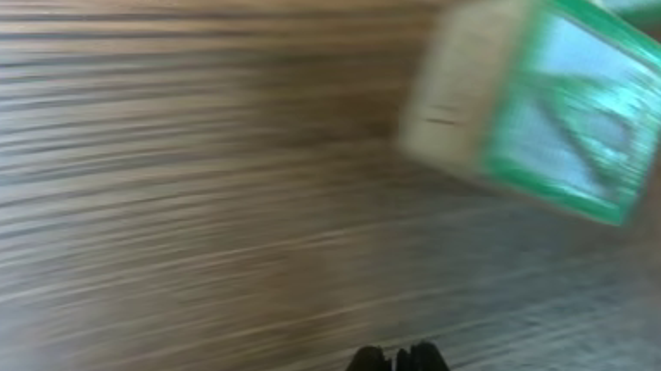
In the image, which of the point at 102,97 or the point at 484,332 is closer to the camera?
the point at 102,97

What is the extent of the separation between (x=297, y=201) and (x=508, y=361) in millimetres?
58

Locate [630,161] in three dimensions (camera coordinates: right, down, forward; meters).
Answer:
(0.047, -0.004, 0.082)

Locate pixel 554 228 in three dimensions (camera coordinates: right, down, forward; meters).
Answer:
(0.048, 0.009, 0.116)

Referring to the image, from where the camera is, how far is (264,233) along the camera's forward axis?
0.335 feet

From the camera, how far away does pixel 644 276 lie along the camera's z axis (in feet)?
0.40

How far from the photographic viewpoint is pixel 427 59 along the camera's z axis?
0.342 feet

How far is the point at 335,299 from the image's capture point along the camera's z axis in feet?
0.35

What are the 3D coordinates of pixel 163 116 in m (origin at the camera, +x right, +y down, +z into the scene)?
(-0.027, -0.011, 0.096)

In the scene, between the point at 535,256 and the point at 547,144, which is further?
the point at 535,256

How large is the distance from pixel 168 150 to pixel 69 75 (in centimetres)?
1.8

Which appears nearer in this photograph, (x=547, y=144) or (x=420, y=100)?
(x=547, y=144)

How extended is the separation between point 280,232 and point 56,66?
44 millimetres

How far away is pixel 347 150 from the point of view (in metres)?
0.10

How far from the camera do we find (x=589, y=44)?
0.08 meters

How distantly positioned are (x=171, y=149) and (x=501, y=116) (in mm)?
54

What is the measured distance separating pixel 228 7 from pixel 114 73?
21 millimetres

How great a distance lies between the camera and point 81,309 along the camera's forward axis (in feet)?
0.32

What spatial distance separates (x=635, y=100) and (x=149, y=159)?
0.08 m

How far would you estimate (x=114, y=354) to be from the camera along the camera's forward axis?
3.91 inches

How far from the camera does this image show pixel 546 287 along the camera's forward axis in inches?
4.61
